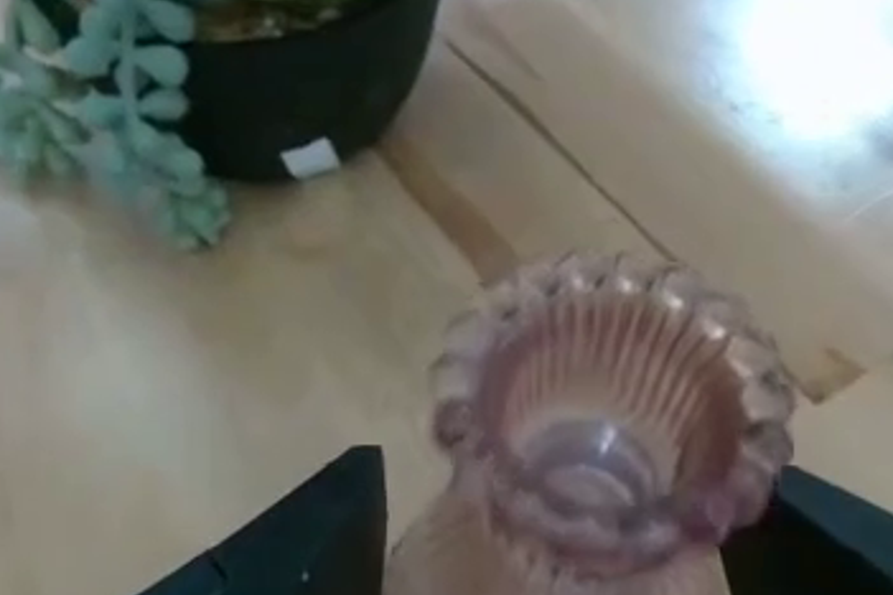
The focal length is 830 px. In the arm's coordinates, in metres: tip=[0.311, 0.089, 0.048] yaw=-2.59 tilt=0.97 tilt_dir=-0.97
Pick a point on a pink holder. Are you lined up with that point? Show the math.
Pink holder: pixel (576, 535)
Where the gripper would land if lowered straight down: (569, 487)
Offset right in the picture ≈ 0.000 m
Offset up in the picture ≈ -0.015 m
Picture right, in the arm's axes = (cos(yaw), sin(yaw)) = (cos(-2.59), sin(-2.59)) = (-0.852, -0.524)
Picture up, in the arm's axes = (-sin(yaw), cos(yaw)) = (0.524, -0.852)
Move = offset right · picture right + offset up · picture up = 0.000 · (-0.852, -0.524) + (-0.015) · (0.524, -0.852) = (-0.008, 0.013) m
Goal = tip + move = (0.311, 0.089) + (-0.008, 0.013) = (0.303, 0.102) m
Length of the move = √((-0.008)² + 0.013²) = 0.015 m
Lined up (within 0.02 m)? 0.015 < 0.02, so yes
